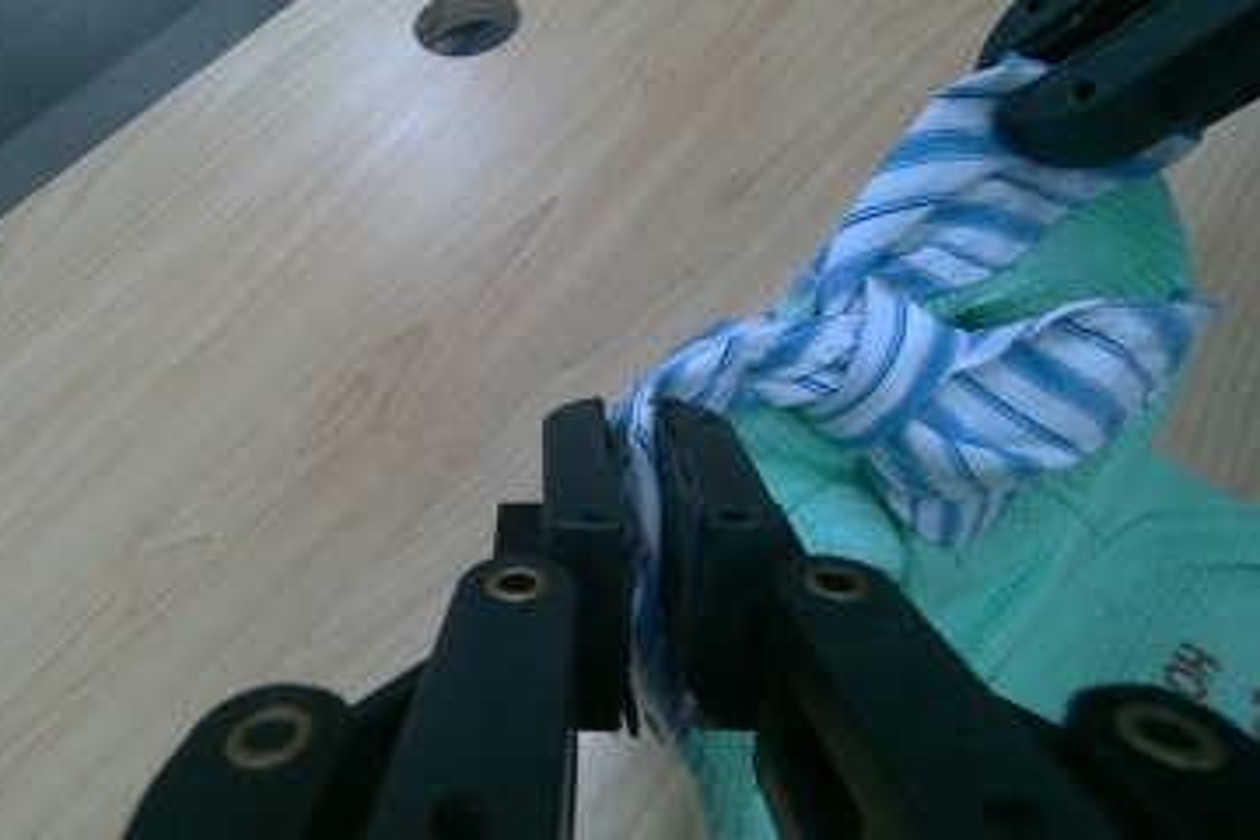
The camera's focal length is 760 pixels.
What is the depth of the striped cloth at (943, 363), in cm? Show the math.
Real size: about 4.2 cm
Edge pixels: (829, 244), (1049, 474)
Size in pixels = sqrt((1049 - 829)^2 + (474 - 244)^2) = 318 px
Distance from the camera = focal length * real size / size in pixels = 760 * 4.2 / 318 = 10.0 cm
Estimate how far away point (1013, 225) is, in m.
0.110
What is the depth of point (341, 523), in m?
0.237
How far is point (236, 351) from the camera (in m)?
0.271
